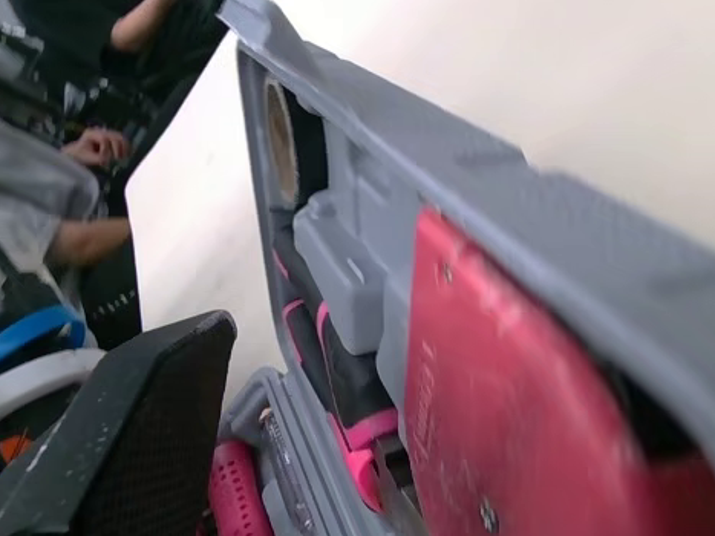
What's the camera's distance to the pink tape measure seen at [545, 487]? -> about 6.1 cm
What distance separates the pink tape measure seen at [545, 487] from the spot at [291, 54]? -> about 8.9 cm
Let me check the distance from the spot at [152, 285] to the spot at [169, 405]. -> about 43.1 cm
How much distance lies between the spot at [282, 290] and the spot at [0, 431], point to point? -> about 11.4 cm
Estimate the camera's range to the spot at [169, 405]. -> about 7.3 cm
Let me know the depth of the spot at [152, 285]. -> about 48.1 cm
